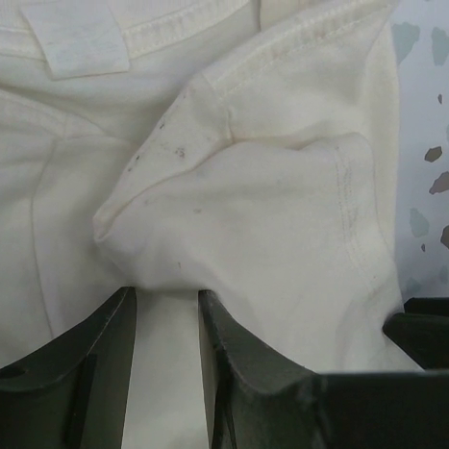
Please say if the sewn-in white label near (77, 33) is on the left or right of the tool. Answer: left
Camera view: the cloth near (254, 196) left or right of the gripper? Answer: right
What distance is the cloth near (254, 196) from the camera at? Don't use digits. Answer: six inches
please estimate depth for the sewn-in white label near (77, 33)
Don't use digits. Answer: five inches
